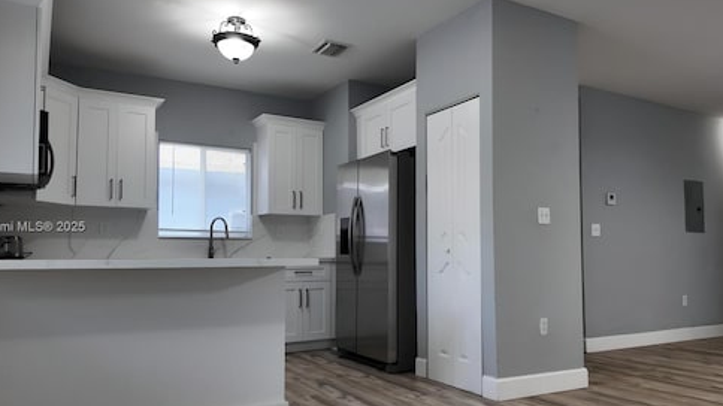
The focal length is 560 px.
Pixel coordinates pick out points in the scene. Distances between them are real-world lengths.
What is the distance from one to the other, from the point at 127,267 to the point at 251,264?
1.82 feet

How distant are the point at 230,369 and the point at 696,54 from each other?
456 cm

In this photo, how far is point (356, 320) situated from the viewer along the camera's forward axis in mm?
4902

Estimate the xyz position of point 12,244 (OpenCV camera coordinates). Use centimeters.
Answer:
(-250, 30, 405)

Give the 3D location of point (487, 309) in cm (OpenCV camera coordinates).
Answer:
(83, 71, 365)

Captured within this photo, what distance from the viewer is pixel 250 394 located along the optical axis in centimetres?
295

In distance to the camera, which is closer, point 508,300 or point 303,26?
point 508,300

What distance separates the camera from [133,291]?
274 cm

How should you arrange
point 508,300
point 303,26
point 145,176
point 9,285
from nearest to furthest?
point 9,285 → point 508,300 → point 303,26 → point 145,176

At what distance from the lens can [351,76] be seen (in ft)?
18.2

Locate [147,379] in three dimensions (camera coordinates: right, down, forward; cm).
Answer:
(-104, 86, 271)

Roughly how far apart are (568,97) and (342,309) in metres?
2.66

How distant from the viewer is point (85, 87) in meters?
5.26

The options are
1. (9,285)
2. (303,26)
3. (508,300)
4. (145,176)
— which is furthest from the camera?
(145,176)

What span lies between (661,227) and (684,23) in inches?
105

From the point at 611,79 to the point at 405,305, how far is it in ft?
10.2

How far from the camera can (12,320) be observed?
248 cm

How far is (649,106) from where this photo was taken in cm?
622

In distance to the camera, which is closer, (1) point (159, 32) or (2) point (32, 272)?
(2) point (32, 272)

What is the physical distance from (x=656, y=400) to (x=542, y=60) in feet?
7.90

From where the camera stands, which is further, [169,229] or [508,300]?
[169,229]

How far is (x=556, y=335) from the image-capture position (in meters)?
3.84

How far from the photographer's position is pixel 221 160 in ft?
19.3
